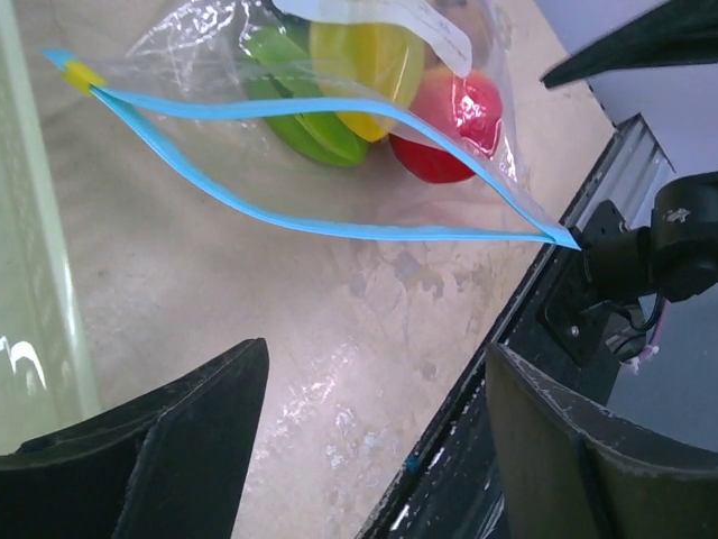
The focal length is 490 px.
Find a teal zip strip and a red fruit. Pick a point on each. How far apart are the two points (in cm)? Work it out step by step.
Teal zip strip: pixel (120, 100), depth ≈ 20.9 cm
Red fruit: pixel (457, 103), depth ≈ 28.0 cm
Gap in the image plane ≈ 15.7 cm
Depth gap = 28.0 - 20.9 = 7.1 cm
Straight-line distance = √(gap in the image plane² + depth gap²) = √(15.7² + 7.1²) = 17.2 cm
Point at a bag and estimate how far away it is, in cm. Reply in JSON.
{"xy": [321, 107], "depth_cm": 20.9}
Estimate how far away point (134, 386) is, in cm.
23.8
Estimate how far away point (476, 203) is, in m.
0.420
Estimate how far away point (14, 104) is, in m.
0.168
